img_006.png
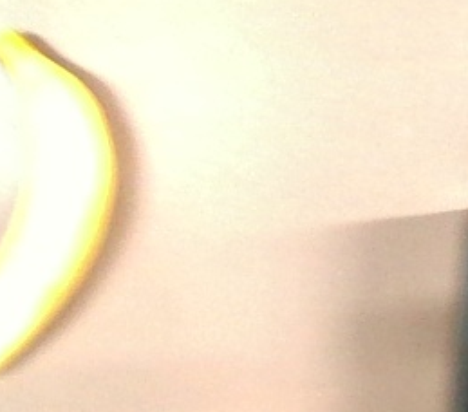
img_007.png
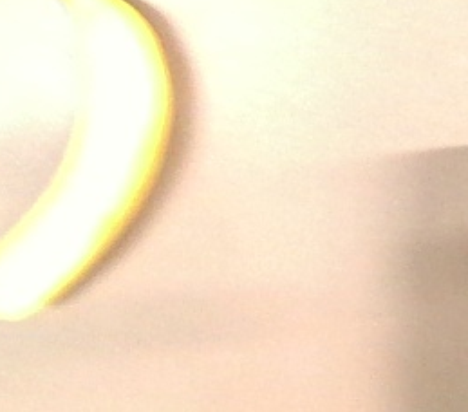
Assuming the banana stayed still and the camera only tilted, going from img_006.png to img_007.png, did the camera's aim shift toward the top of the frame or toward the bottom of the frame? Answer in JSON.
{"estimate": "toward the bottom of the frame"}
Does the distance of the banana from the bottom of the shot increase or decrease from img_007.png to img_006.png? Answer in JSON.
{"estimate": "decrease"}
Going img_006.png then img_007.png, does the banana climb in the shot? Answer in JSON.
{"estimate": "yes"}
